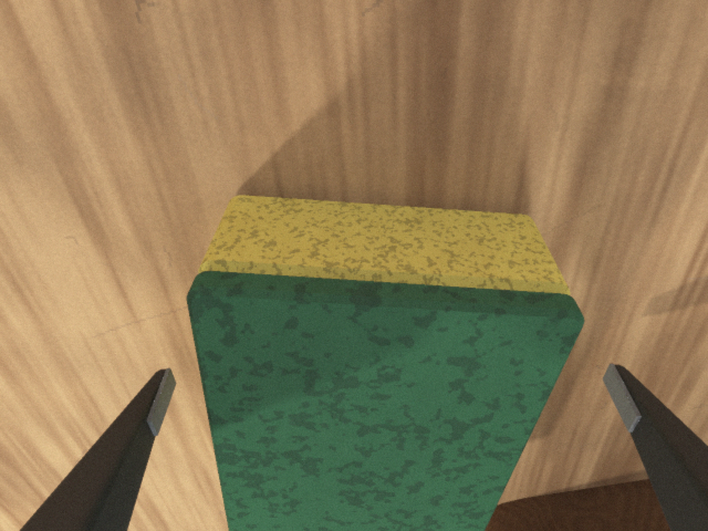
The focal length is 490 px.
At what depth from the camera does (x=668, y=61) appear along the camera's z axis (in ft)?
0.280

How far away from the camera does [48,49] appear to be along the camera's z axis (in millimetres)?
86

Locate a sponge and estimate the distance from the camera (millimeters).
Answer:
(374, 361), 85 millimeters

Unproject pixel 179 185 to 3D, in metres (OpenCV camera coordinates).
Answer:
(-0.036, -0.017, 0.102)

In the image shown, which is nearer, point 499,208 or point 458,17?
point 458,17

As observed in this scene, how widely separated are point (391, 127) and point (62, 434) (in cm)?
14.2

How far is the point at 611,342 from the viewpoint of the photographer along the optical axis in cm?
12.7

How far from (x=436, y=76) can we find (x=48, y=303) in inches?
4.21

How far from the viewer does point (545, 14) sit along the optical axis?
81mm

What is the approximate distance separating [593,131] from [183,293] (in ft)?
0.318

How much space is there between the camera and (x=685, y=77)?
8.7cm

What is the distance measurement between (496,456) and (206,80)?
0.093m

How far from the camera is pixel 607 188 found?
10.0cm

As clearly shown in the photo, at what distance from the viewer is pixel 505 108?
9.1 cm

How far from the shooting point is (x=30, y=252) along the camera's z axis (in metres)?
0.113

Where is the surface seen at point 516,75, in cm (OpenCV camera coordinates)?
(2.9, -3.4, 8.7)

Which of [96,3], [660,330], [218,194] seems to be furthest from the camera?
[660,330]

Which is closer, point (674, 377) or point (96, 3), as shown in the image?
point (96, 3)
